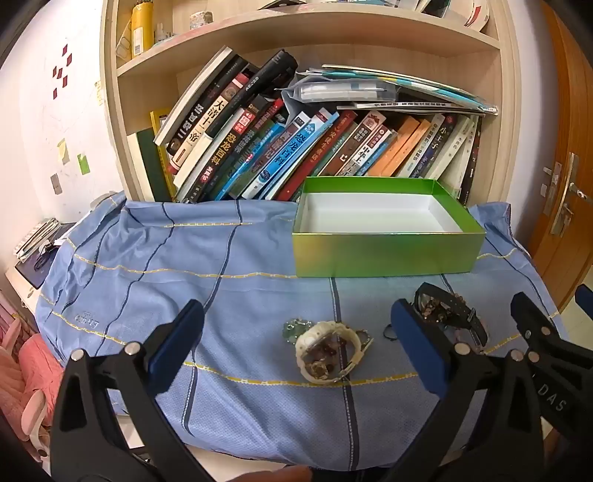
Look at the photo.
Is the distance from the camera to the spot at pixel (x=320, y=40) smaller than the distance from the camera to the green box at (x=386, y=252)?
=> Nope.
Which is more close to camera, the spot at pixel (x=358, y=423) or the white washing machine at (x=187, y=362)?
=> No white washing machine in this image.
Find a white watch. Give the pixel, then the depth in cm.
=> (x=328, y=350), 21.6 cm
